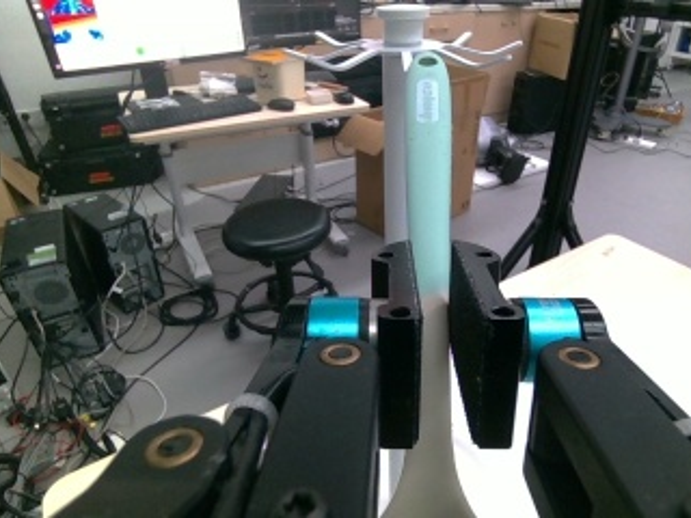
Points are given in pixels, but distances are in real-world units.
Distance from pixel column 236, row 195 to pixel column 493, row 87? My estimate is 1.94 m.
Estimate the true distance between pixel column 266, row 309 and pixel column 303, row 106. Straight line: 0.75 m.
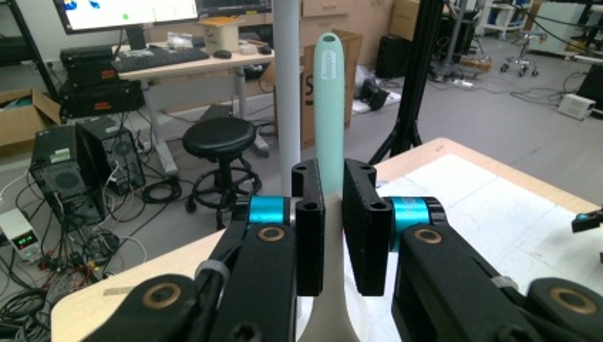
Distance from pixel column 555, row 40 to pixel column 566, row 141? My estimate is 3.29 m.
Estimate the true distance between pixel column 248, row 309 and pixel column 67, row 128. Straight line: 1.87 m.
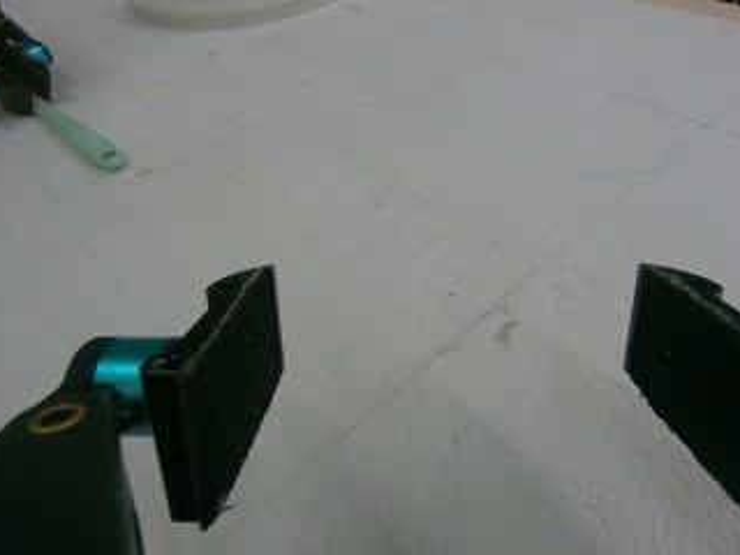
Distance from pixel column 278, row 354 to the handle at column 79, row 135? My estimate is 0.25 m.
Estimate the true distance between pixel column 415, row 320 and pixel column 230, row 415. Straight line: 0.10 m.
